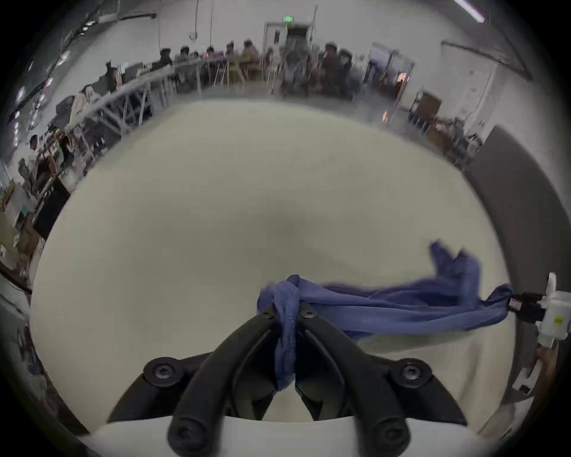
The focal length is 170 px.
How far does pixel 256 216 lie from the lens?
307 mm

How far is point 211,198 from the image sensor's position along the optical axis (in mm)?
321

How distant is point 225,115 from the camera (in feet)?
1.898

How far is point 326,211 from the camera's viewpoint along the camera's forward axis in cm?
33.3

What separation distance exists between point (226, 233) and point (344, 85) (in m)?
4.371

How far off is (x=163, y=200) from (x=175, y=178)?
0.240 feet

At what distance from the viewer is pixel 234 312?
0.693 ft

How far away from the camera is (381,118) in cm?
265.5

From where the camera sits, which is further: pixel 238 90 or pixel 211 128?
pixel 238 90

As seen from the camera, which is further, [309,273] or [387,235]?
[387,235]

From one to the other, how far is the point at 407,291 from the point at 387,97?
796.7cm

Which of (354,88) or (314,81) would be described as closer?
(314,81)

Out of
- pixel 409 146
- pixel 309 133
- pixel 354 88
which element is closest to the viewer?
pixel 309 133

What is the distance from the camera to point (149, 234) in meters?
0.258

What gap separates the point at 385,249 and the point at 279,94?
3.310 metres

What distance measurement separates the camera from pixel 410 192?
420 mm

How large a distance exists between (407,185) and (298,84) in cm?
313.0

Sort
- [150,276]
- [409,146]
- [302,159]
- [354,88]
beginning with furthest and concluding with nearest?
1. [354,88]
2. [409,146]
3. [302,159]
4. [150,276]

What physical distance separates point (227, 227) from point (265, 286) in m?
0.124

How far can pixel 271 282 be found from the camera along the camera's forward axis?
0.796ft

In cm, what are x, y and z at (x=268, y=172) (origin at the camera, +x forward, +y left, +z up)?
(38.3, 3.9, 13.4)

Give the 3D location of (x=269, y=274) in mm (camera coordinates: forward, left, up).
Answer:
(250, 24, -68)

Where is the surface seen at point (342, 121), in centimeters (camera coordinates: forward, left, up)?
(66.3, -26.7, 50.1)
